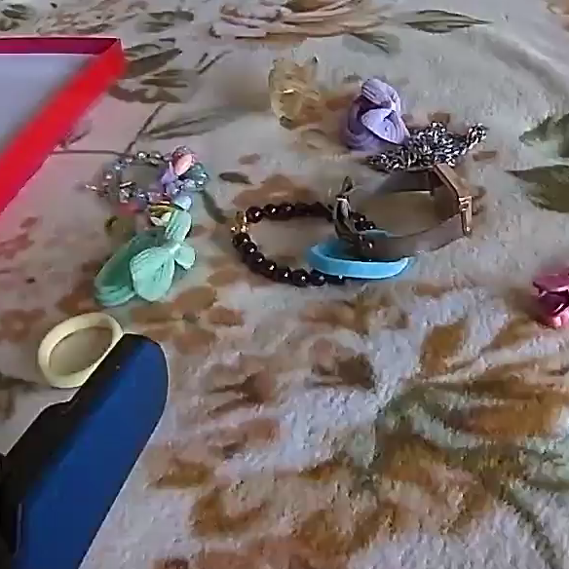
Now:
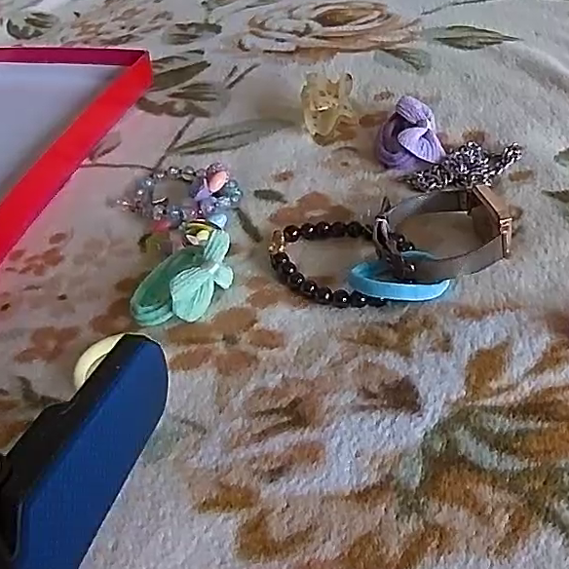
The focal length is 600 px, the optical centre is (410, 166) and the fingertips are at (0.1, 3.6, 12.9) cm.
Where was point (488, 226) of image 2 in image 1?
[448, 205]
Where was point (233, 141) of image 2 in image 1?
[201, 126]
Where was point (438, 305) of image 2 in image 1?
[397, 283]
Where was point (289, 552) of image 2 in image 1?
[243, 529]
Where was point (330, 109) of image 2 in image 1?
[296, 92]
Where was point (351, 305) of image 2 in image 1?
[310, 283]
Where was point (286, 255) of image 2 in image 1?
[248, 235]
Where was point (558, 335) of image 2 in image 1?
[516, 312]
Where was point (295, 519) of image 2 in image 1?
[249, 496]
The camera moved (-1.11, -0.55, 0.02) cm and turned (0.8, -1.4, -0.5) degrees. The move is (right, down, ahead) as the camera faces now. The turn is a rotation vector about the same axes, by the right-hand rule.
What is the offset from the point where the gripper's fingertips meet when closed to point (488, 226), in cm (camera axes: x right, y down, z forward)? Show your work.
In image 1: (448, 205)
Lens distortion: small
With the camera's turn undone = (448, 205) rotated by (-0.8, 1.4, 0.5) degrees = (462, 214)
Disparity in x = 462 - 488 = -26 px
Pixels from centre = 462 - 410 = 52 px
Depth = (focal length * move right - pixels from centre * move ahead) / disparity = (600 * (-1.11) - 52 * 0.02) / (-26) = (-666 - 1.04) / (-26) = -667.04 / (-26) = 25.7 cm
Right of the camera = (x - centre x) * depth / focal length = (488 - 410) * 25.7 / 600 = 3.3 cm
Down from the camera = (y - centre y) * depth / focal length = (226 - 166) * 25.7 / 600 = 2.6 cm
Offset = (right, down, depth) - fingertips = (3.3, 2.6, 25.7) - (0.1, 3.6, 12.9) = (3.2, -1.0, 12.8) cm
Is that point where the fingertips would close? no
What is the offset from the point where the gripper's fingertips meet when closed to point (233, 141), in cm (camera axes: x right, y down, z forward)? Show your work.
In image 1: (201, 126)
Lens distortion: too large to triangulate
Depth ~ 35.2 cm
Right of the camera ~ -10.8 cm
Down from the camera ~ -1.5 cm
Offset = (right, down, depth) - fingertips = (-10.8, -1.5, 35.2) - (0.1, 3.6, 12.9) = (-10.9, -5.1, 22.3) cm
Is that point where the fingertips would close? no
